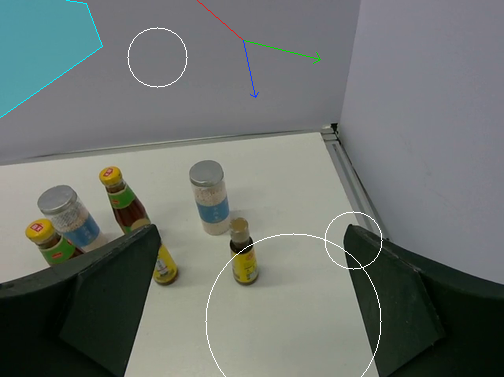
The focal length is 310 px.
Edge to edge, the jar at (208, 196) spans 6 cm.
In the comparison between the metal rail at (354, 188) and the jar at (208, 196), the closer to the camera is the jar.
